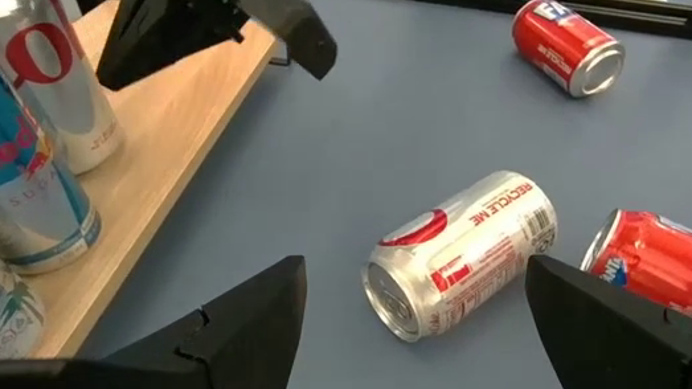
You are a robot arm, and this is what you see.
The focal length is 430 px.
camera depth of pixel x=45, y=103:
10.1 in
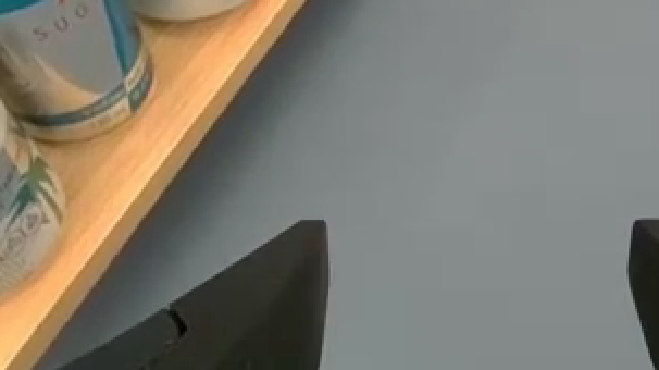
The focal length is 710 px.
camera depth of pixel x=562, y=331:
9.8 in
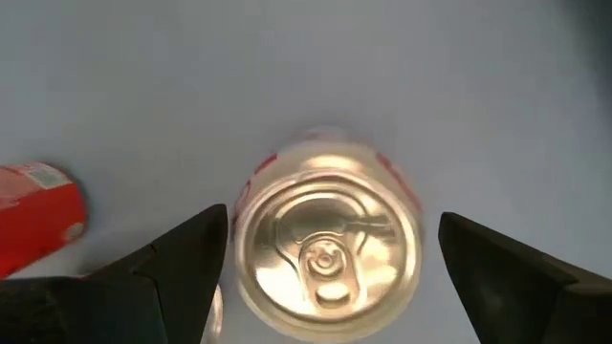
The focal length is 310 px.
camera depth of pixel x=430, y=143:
8.3 in
